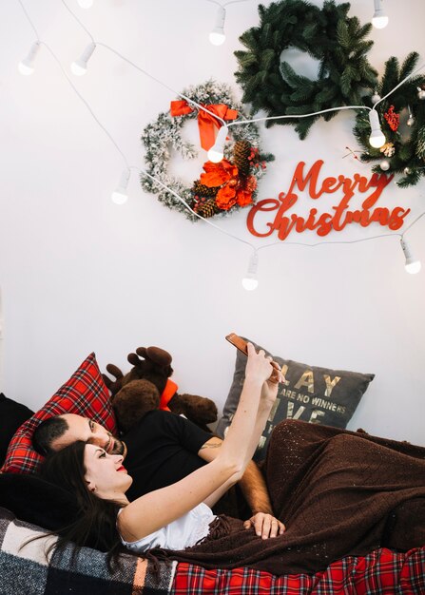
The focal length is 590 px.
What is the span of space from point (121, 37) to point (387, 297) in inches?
69.2

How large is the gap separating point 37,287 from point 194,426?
3.96ft

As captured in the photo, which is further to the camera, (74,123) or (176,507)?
(74,123)

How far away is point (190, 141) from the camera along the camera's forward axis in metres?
2.81

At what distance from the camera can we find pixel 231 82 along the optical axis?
2.75m

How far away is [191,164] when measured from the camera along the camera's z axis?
2.83 m

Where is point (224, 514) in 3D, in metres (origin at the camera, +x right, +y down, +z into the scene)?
(0.04, 0.76, 2.07)

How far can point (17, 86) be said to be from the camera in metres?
2.99

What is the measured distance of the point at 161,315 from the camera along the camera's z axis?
2.94 m

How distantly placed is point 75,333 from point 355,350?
1384 mm

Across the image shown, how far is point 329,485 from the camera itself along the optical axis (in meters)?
1.89

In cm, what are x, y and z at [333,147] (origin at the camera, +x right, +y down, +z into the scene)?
(54, -67, 265)

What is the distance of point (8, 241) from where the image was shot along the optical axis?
10.0ft

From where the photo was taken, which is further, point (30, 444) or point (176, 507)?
point (30, 444)

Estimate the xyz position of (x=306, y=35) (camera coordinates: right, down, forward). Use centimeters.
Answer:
(38, -107, 242)

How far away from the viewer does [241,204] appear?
8.85 ft

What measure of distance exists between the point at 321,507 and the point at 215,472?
1.21 feet

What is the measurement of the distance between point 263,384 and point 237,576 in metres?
0.58

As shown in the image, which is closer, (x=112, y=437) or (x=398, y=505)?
(x=398, y=505)

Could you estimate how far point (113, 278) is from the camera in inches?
117

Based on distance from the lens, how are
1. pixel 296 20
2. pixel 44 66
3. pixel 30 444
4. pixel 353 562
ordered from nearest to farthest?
1. pixel 353 562
2. pixel 30 444
3. pixel 296 20
4. pixel 44 66

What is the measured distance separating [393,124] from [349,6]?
1.73ft

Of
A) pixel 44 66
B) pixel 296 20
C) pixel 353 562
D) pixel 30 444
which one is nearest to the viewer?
pixel 353 562
